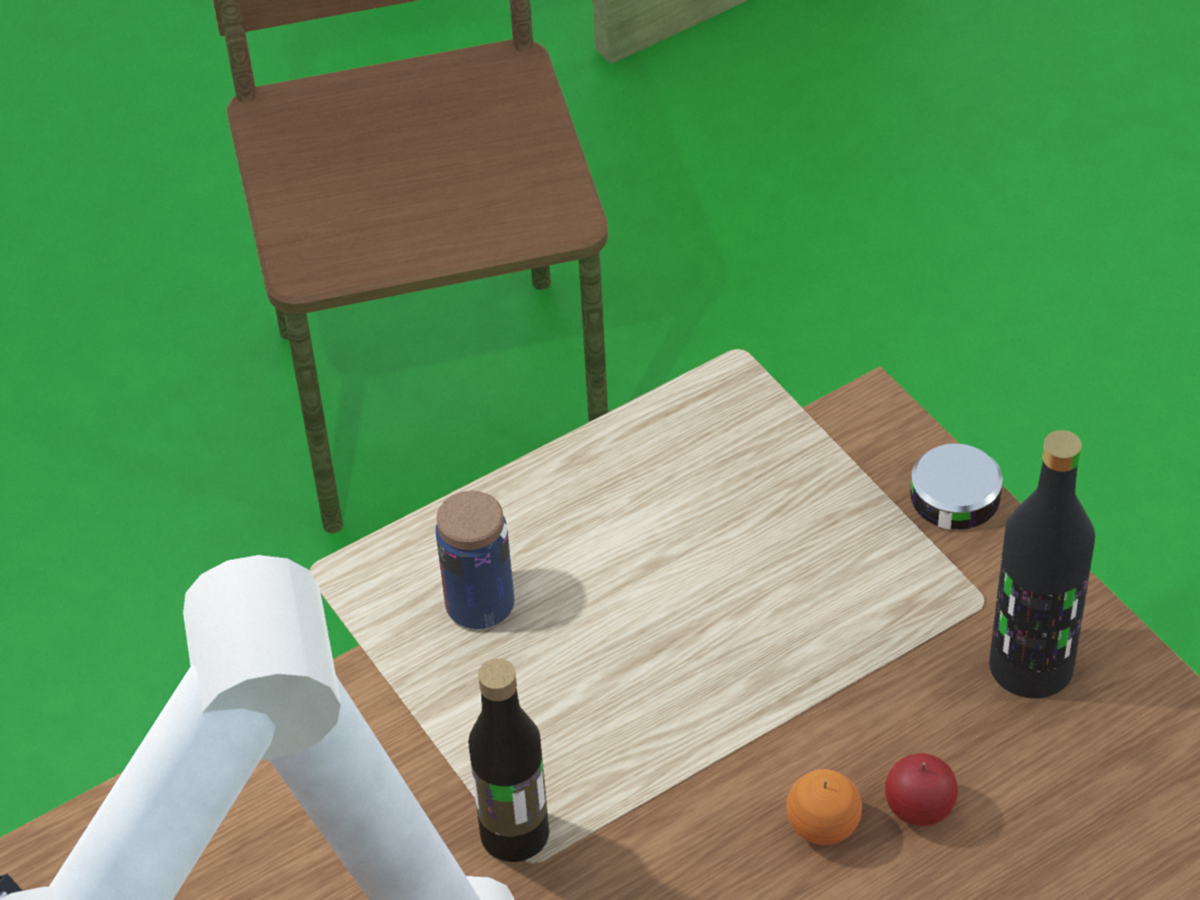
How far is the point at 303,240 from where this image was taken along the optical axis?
3362 millimetres

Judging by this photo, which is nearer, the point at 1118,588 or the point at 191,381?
the point at 1118,588

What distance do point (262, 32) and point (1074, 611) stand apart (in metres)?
2.421

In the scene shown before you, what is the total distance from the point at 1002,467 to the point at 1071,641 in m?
1.370

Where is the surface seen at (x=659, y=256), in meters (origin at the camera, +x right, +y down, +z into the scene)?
(0.089, -0.290, 3.972)

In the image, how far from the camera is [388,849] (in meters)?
1.837

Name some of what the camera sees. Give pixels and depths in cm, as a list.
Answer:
- jar (474, 560): 235.5 cm

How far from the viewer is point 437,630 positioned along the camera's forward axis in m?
2.438

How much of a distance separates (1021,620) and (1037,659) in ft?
0.171

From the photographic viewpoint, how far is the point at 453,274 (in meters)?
3.322

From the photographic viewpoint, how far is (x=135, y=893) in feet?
5.311

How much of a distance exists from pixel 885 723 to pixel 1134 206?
1.844 meters

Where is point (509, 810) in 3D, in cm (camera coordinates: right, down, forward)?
(-7.5, 30.0, 221.1)

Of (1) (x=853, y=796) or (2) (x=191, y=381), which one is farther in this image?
(2) (x=191, y=381)

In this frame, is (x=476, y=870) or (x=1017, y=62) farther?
(x=1017, y=62)

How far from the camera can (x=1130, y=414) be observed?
3730 mm

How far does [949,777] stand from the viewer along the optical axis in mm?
2255

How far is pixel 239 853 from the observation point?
2.290 m
